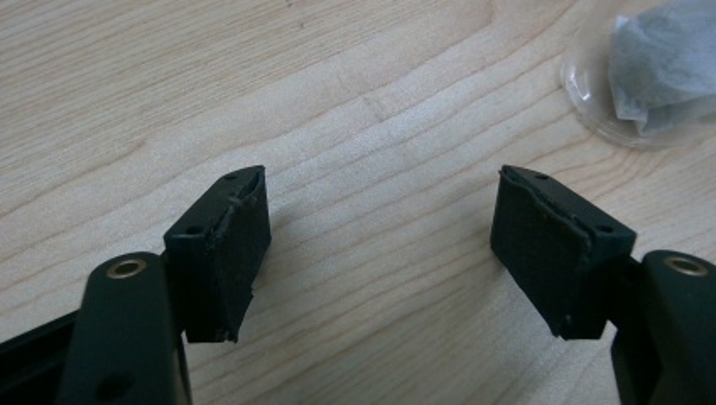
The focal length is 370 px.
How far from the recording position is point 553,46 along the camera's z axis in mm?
128

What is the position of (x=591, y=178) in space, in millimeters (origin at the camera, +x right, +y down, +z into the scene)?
(72, -8, 112)

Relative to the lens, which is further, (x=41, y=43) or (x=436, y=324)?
(x=41, y=43)

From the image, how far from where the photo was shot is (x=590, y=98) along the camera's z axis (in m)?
0.12

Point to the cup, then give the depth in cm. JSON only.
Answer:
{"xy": [586, 88], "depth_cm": 12.1}

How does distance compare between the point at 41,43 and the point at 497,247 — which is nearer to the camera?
the point at 497,247

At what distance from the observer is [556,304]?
0.07 meters

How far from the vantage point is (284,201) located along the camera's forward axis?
108 millimetres

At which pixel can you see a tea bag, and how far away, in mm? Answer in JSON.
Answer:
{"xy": [667, 59], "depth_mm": 101}

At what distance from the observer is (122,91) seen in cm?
11.9

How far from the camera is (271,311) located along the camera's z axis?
0.321ft

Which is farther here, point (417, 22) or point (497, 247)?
point (417, 22)

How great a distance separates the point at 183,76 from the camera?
4.76 inches

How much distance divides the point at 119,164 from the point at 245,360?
70mm

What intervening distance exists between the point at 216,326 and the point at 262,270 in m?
0.03

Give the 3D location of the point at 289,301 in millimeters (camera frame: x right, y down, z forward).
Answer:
(-18, 27, 99)

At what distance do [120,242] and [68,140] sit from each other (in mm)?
39

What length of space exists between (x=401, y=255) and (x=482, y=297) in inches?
0.97

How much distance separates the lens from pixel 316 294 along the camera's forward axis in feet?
0.33
